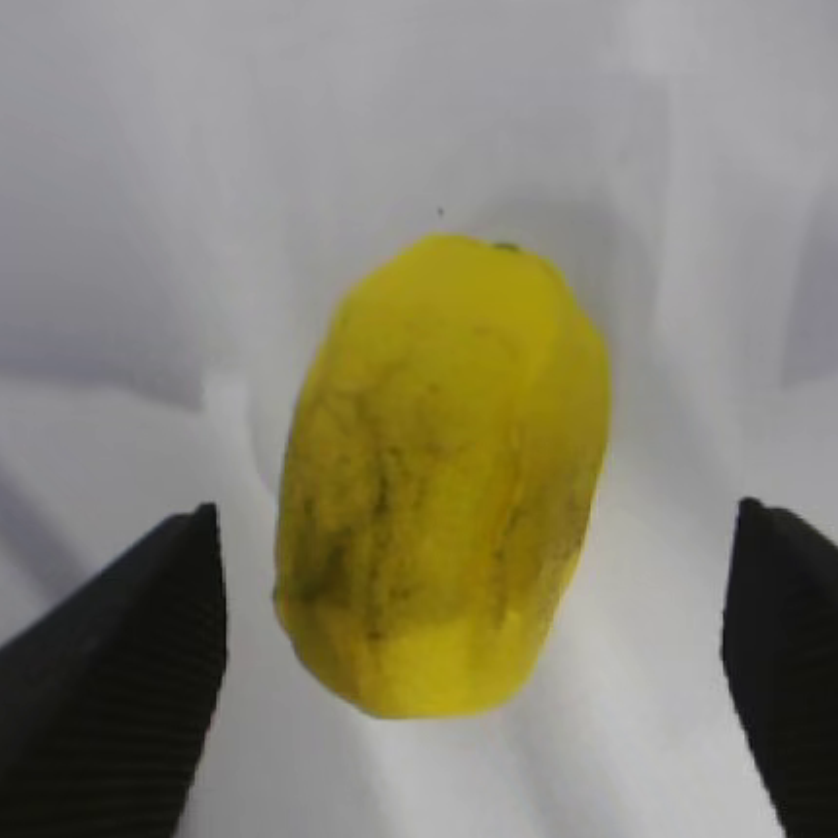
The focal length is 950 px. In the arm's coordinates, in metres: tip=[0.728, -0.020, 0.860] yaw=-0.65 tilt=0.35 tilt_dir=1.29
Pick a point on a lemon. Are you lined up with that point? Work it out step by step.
Lemon: pixel (441, 476)
Spot straight below the gripper: (470, 576)
Error right in the picture ≈ -0.003 m
Error up in the picture ≈ 0.014 m
Picture right, in the arm's axes = (cos(yaw), sin(yaw)) = (cos(-0.65), sin(-0.65)) = (0.796, -0.605)
Picture up, in the arm's axes = (-sin(yaw), cos(yaw)) = (0.605, 0.796)
Move = error right * picture right + error up * picture up = -0.003 * (0.796, -0.605) + 0.014 * (0.605, 0.796) = (0.006, 0.013) m
Goal = tip + move = (0.728, -0.020) + (0.006, 0.013) = (0.734, -0.007) m
Length of the move = sqrt(0.006^2 + 0.013^2) = 0.014 m
Lined up (within 0.02 m)? 0.014 < 0.02, so yes
